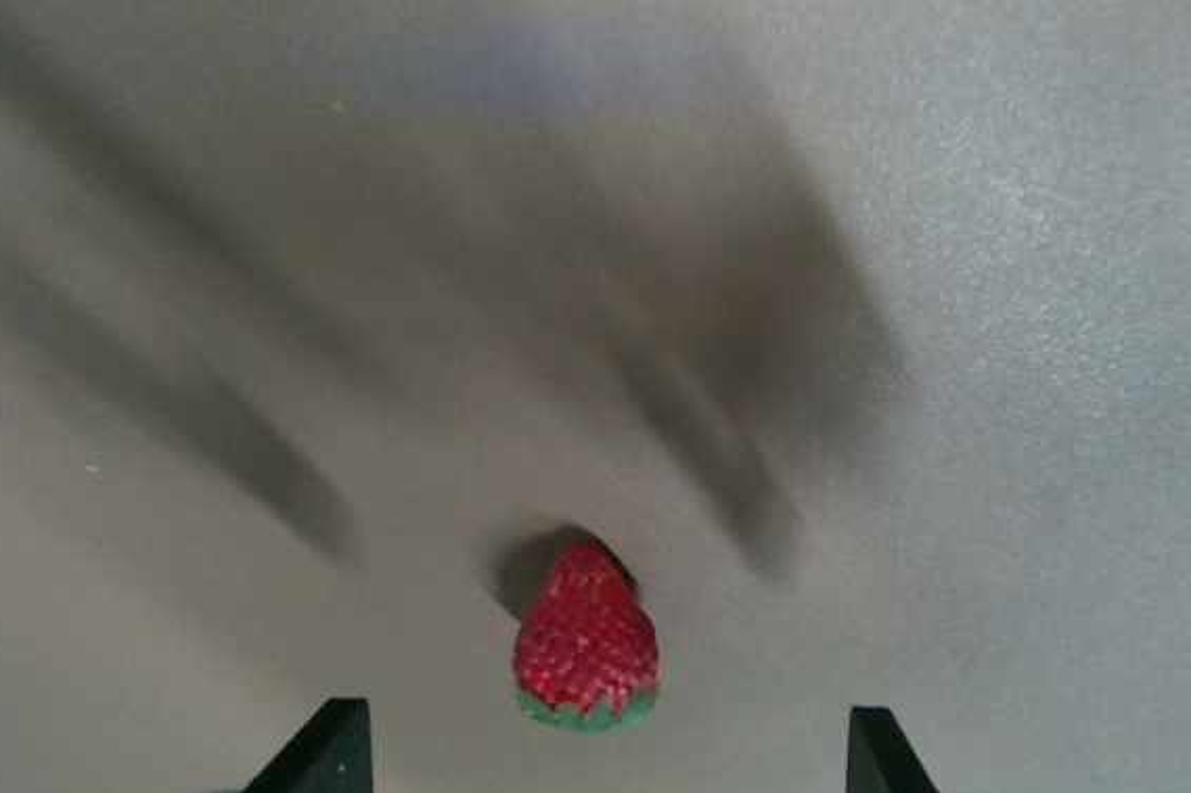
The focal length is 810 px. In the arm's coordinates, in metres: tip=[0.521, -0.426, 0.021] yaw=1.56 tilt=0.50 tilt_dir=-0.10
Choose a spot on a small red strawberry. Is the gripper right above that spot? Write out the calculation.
Small red strawberry: pixel (587, 655)
Spot straight below the gripper: (612, 737)
Offset right in the image ≈ -0.004 m
Offset up in the image ≈ 0.020 m
Image right, in the arm's axes = (cos(yaw), sin(yaw)) = (cos(1.56), sin(1.56)) = (0.011, 1.000)
Image up, in the arm's axes = (-sin(yaw), cos(yaw)) = (-1.000, 0.011)
Move = offset right × image right + offset up × image up = -0.004 × (0.011, 1.000) + 0.020 × (-1.000, 0.011) = (-0.020, -0.004) m
Goal = tip + move = (0.521, -0.426) + (-0.020, -0.004) = (0.501, -0.430) m
Distance to move = √((-0.020)² + (-0.004)²) = 0.02040 m
Lined up (within 0.02 m)? 0.02040 ≥ 0.02, so no
